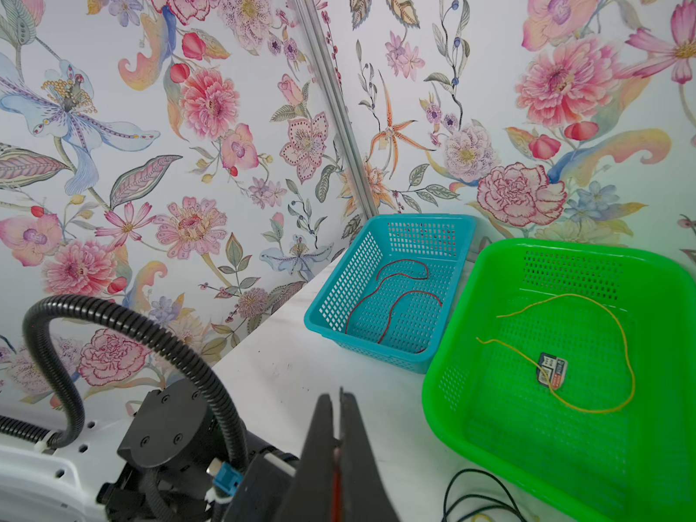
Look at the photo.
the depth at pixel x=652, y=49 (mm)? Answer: Its depth is about 337 mm.
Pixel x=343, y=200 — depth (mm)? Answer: Estimated at 898 mm.
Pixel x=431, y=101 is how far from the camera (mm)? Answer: I'd estimate 571 mm.
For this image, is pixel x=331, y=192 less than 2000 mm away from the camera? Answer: yes
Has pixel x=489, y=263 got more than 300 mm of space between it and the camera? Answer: yes
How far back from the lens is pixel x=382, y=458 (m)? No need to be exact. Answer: Looks like 0.46 m.
